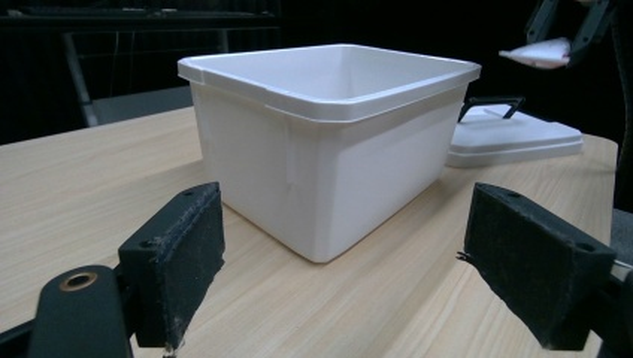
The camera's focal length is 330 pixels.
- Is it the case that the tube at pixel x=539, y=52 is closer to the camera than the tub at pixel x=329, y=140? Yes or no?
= No.
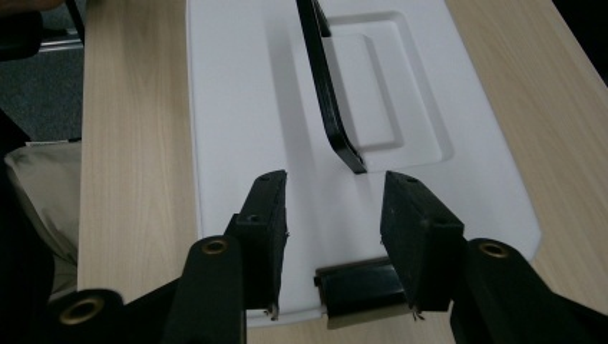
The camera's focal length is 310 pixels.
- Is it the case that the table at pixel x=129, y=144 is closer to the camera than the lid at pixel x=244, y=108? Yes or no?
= No.
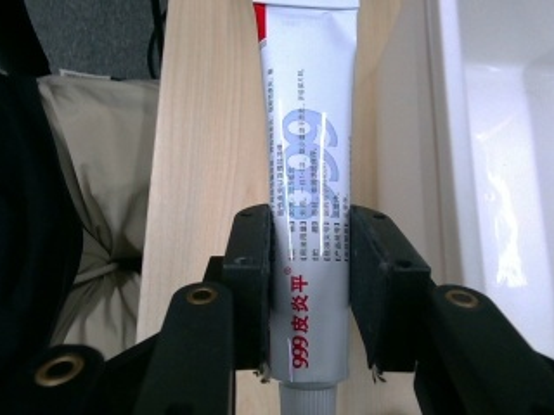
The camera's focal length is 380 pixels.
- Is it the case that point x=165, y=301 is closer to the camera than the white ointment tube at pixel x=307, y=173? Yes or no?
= No.
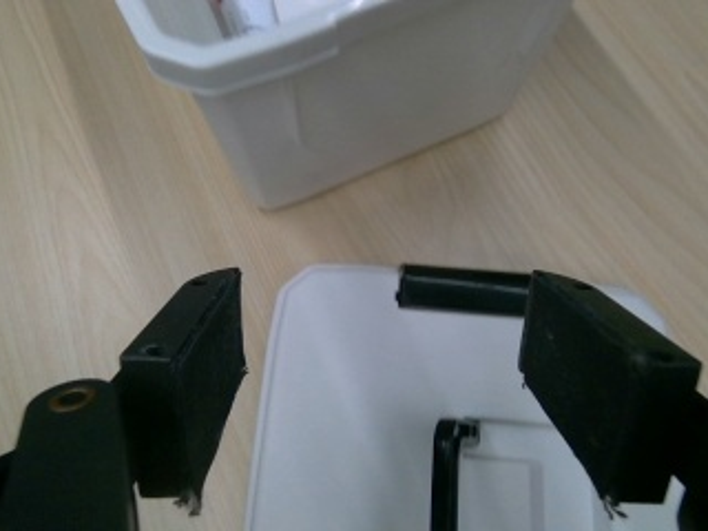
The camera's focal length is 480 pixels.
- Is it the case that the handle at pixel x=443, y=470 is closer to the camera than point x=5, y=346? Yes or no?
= Yes.
